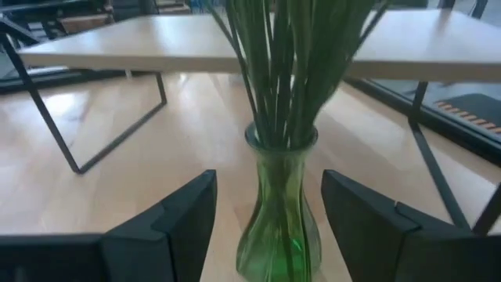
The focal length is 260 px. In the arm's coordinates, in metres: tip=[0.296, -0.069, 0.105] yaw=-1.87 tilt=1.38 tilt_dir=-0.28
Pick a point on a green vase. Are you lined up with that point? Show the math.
Green vase: pixel (278, 223)
Where the gripper would land if it went straight down: below the image
Gap right in the image: about 0.003 m
Gap up in the image: about 0.024 m
Image right, in the arm's axes = (cos(yaw), sin(yaw)) = (cos(-1.87), sin(-1.87)) = (-0.295, -0.956)
Image up, in the arm's axes = (-sin(yaw), cos(yaw)) = (0.956, -0.295)
Move = gap right * image right + gap up * image up = 0.003 * (-0.295, -0.956) + 0.024 * (0.956, -0.295) = (0.022, -0.010) m
Target = tip + move = (0.296, -0.069) + (0.022, -0.010) = (0.318, -0.079) m
Length of the move = sqrt(0.022^2 + (-0.010)^2) = 0.024 m
Lined up (within 0.02 m)? 0.024 >= 0.02, so no
